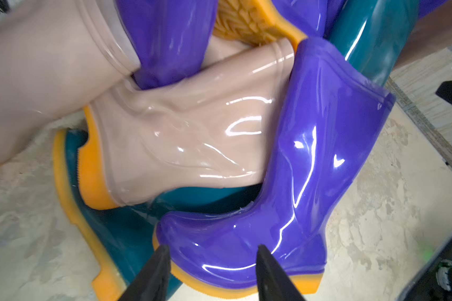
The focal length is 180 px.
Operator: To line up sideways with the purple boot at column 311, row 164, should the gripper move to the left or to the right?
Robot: Right
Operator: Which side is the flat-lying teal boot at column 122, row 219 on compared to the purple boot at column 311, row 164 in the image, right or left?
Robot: Left
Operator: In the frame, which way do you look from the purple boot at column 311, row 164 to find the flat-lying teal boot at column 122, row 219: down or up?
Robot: Down
